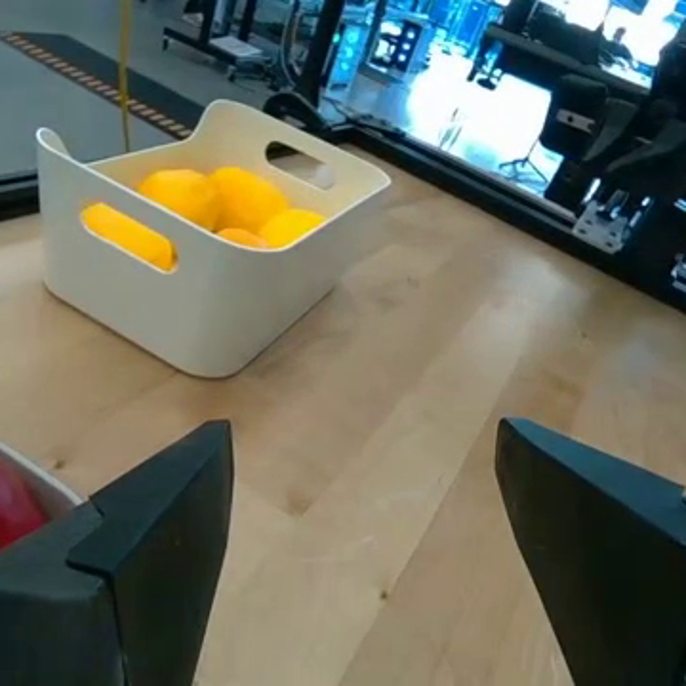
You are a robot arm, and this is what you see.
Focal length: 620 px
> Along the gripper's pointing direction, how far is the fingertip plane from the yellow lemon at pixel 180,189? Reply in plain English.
It's 29 centimeters.
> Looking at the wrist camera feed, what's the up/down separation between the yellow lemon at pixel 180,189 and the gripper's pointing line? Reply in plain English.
Offset is 2 centimeters up.
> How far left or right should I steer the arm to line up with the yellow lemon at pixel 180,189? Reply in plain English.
9 centimeters to the left or so.
